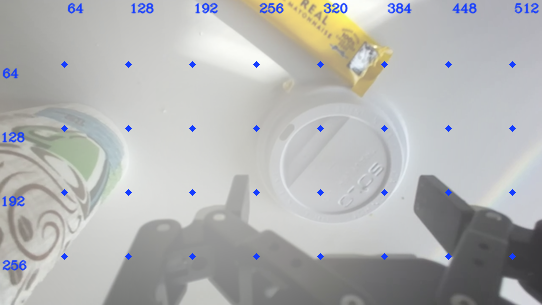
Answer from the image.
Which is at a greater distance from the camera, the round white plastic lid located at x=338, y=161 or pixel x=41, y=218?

the round white plastic lid located at x=338, y=161

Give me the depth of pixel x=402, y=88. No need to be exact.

~7 in

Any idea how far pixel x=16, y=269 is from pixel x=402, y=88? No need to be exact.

~7 in

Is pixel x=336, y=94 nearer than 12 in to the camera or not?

yes

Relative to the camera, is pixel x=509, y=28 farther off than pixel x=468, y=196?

no

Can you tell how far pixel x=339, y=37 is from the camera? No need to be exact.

~6 in

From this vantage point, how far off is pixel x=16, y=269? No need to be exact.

~4 in

